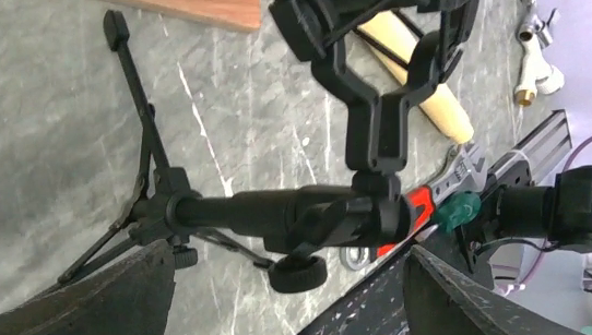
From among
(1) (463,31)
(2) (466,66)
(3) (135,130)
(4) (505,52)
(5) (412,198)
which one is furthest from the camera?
(4) (505,52)

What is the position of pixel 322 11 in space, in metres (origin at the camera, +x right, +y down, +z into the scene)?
(0.007, -0.038, 0.116)

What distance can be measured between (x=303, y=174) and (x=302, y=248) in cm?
22.3

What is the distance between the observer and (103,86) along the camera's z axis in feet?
0.913

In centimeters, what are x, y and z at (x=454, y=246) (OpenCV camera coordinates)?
(17.6, 8.7, 51.3)

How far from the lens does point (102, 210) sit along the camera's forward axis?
10.70 inches

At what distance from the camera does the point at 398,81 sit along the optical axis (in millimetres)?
464

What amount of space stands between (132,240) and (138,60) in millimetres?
120

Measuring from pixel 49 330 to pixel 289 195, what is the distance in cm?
9.5

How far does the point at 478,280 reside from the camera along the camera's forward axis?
0.541 metres

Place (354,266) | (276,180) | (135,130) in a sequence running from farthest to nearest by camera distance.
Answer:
1. (354,266)
2. (276,180)
3. (135,130)

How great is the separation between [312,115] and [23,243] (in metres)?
0.226

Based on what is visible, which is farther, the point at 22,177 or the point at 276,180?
the point at 276,180

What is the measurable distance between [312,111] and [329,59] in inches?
10.54

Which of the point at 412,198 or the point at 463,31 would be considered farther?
the point at 412,198

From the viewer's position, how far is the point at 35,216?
0.818 ft

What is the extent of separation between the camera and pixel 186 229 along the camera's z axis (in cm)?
22.5

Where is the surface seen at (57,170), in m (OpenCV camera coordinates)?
(-0.129, 0.002, 0.258)

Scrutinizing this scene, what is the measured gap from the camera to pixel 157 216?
0.740 feet

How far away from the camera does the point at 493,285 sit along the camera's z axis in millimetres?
567

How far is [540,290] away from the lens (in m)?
0.664

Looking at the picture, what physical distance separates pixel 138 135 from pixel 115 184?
1.31 inches

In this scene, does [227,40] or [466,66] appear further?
[466,66]
